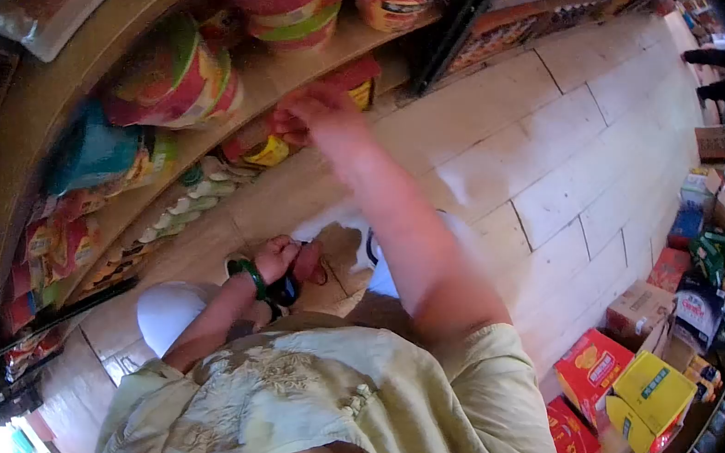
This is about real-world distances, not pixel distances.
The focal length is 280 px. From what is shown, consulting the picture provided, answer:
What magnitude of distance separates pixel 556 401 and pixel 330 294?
3.682 ft

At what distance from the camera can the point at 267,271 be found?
0.434m

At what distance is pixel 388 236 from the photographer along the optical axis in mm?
270

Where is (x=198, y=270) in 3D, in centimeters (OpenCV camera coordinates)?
(-53.0, 14.5, 80.0)

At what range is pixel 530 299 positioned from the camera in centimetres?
84.4

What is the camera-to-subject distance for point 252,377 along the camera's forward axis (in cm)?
21.5

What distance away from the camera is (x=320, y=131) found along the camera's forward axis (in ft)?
0.822

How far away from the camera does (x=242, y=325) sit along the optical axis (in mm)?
361

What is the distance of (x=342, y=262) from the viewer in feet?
2.610

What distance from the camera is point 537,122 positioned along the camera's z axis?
2.505 ft

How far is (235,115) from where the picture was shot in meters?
0.372

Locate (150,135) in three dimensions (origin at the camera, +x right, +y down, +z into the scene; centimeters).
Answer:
(-27.8, -12.3, 28.5)

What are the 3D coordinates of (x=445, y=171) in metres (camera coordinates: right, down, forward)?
(0.241, -0.156, 0.784)
